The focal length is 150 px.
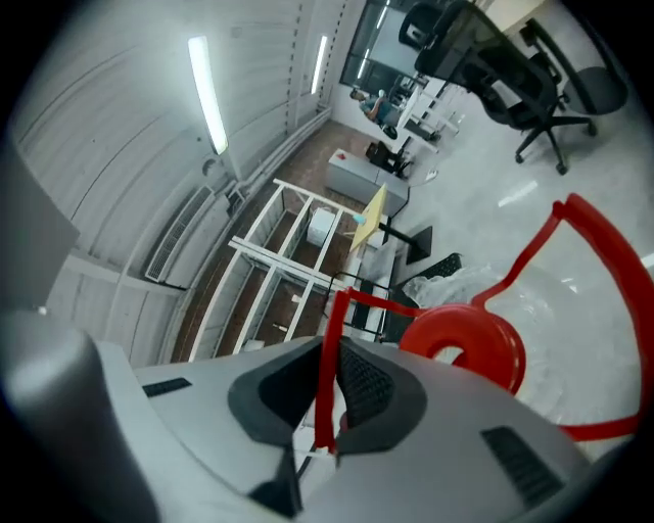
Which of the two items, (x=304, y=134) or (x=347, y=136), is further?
(x=347, y=136)

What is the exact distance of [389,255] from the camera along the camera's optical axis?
1.980 meters

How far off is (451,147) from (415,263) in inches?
70.88

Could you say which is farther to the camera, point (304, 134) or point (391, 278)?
point (304, 134)

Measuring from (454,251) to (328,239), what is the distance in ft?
4.273

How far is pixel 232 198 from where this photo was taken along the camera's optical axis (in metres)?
2.069

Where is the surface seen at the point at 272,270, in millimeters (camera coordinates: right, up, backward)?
(-606, -109, -1545)

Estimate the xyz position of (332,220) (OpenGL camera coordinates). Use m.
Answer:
(0.029, 0.504, -1.917)

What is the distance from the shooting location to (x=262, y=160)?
2.654m

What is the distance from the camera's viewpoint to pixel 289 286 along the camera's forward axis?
2177 millimetres

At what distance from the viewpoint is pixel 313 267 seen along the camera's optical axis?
232.6 centimetres

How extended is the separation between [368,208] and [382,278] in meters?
0.888

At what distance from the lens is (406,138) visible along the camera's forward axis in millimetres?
3542

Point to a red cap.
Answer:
[466, 347]

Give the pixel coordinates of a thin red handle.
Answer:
(329, 347)

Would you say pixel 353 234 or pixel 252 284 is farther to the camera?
pixel 353 234

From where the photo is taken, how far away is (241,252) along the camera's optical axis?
1546 mm

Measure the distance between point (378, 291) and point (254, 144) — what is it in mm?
3176

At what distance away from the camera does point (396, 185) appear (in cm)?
248.0
